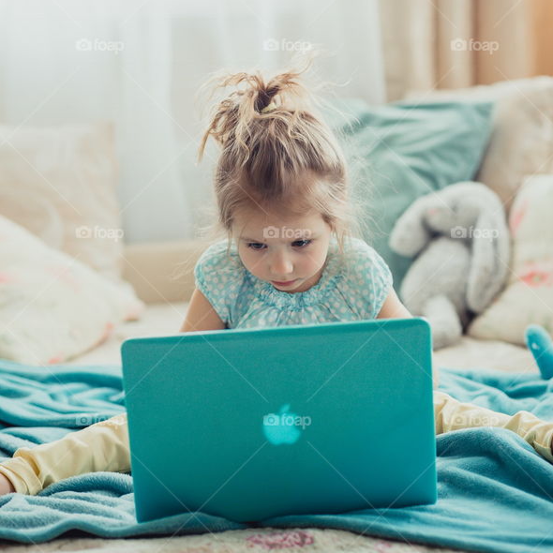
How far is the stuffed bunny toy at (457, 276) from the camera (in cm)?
204.1
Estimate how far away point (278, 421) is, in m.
1.005
